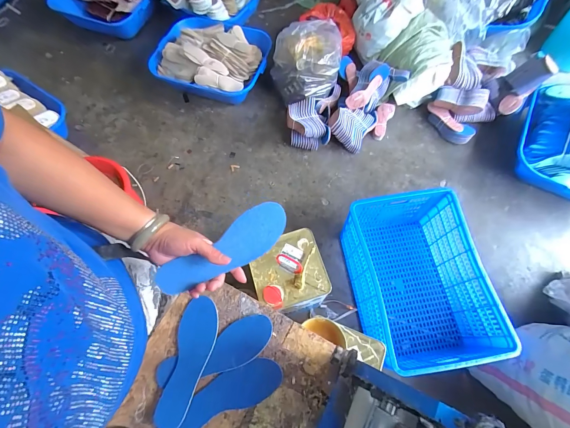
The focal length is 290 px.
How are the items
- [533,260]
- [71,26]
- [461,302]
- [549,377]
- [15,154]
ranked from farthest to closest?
1. [71,26]
2. [533,260]
3. [461,302]
4. [549,377]
5. [15,154]

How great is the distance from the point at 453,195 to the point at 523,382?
2.140ft

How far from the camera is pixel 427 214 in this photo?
52.18 inches

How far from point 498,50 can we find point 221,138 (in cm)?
176.4

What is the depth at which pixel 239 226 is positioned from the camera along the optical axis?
46.2 cm

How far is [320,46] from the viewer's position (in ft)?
4.96

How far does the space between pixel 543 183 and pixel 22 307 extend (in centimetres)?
184.6

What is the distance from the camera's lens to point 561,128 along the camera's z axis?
4.491ft

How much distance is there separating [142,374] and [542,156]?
177.4 cm

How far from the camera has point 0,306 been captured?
0.18 metres

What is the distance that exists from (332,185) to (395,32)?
0.97 meters

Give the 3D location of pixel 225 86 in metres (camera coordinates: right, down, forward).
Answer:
(-0.314, -0.667, 1.541)

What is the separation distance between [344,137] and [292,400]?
128.3 centimetres

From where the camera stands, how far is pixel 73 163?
14.66 inches

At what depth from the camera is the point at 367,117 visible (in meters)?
1.57

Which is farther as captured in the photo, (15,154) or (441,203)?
(441,203)

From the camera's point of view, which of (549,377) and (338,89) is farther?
(338,89)

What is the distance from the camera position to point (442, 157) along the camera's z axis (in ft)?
5.09

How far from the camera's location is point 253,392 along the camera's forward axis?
0.54 metres

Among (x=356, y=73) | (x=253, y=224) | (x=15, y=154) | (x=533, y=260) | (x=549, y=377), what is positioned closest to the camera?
(x=15, y=154)

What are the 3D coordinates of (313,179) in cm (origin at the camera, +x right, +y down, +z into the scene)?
(14.8, -18.1, 153.3)

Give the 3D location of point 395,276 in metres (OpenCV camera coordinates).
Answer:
(0.492, 0.279, 1.312)

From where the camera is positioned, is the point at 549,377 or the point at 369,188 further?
the point at 369,188
